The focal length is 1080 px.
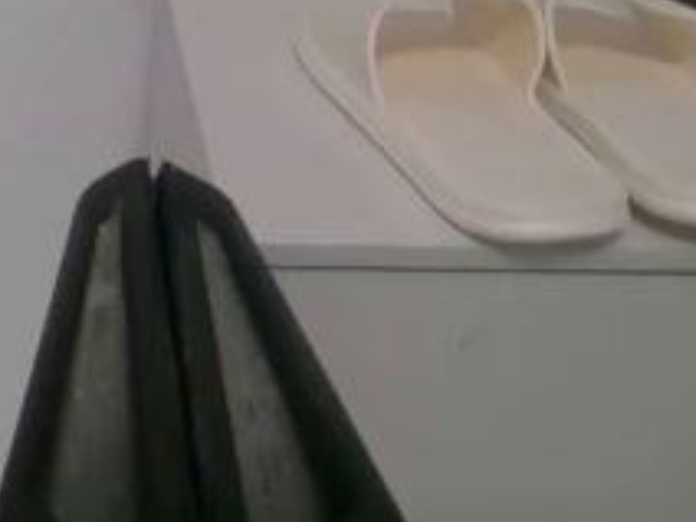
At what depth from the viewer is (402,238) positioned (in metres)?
0.353

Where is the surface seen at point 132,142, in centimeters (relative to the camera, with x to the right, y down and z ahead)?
(-11.8, -6.5, 58.3)

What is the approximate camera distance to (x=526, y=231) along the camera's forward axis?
354 mm

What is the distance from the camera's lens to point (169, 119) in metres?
0.486

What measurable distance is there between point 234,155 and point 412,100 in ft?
0.234

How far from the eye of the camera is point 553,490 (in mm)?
438

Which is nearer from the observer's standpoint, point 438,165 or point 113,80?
point 438,165

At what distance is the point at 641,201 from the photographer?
1.263 ft

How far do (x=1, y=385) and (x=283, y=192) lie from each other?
14.26 inches

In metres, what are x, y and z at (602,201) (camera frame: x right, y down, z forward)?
(0.077, -0.019, 0.368)

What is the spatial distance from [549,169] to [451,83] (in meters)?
0.059

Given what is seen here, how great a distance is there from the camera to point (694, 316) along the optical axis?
0.401m

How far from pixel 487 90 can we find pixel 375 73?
1.61 inches

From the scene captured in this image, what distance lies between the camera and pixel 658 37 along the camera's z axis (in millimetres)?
461

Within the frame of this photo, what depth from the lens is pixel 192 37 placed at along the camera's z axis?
46.2cm

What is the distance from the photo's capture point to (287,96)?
425mm

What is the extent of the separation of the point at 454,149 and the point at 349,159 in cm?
3.6

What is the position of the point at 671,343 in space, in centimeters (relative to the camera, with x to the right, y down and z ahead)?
(10.6, 2.8, 40.5)

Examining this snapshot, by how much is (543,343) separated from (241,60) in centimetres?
16.6
